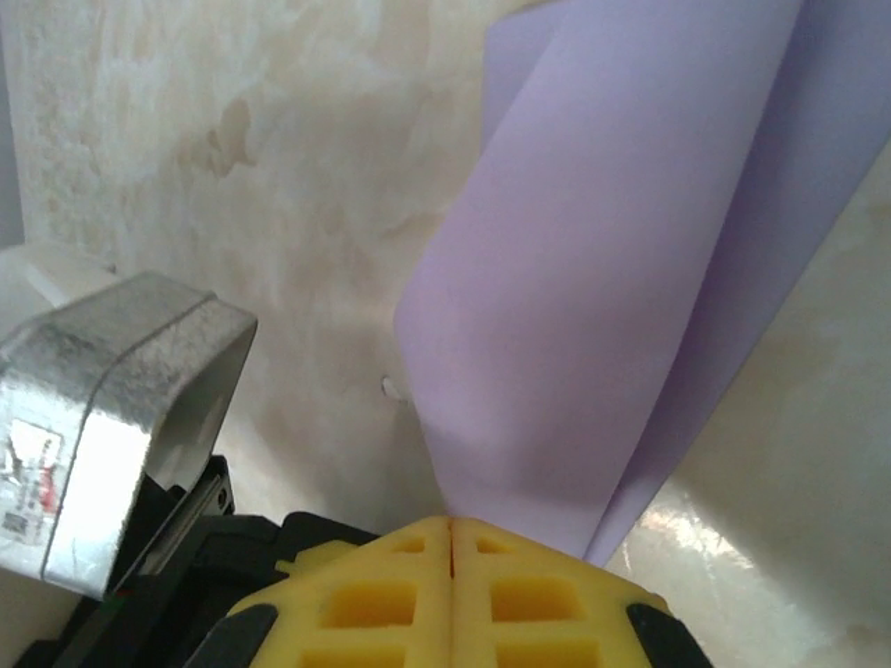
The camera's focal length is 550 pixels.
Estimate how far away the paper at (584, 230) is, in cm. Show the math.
Actual span ≈ 5.9 cm
Endpoints: (465, 190), (783, 297)
Span in pixels = √((783 - 465)² + (297 - 190)²) = 336 px
Distance = focal length · actual span / span in pixels = 550 · 5.9 / 336 = 9.7 cm
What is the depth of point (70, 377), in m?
0.073
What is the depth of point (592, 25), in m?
0.090
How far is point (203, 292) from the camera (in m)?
0.105
